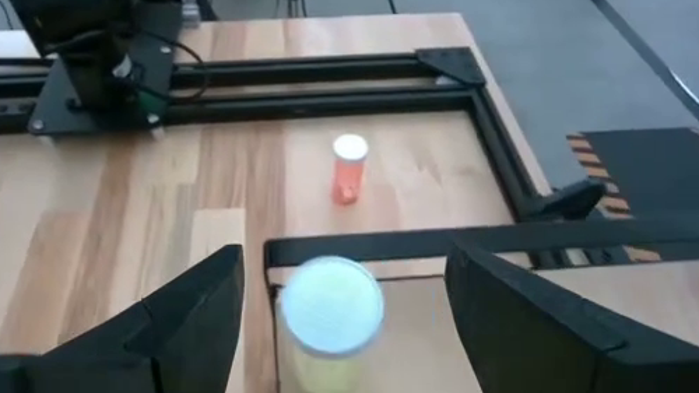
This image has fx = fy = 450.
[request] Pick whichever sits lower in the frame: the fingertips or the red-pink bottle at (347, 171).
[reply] the fingertips
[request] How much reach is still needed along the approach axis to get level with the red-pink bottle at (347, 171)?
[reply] 24.4 centimeters
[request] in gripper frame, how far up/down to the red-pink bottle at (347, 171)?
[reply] down by 6.0 centimeters
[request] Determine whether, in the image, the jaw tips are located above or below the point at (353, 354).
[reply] above
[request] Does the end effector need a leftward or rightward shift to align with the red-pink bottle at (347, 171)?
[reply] right
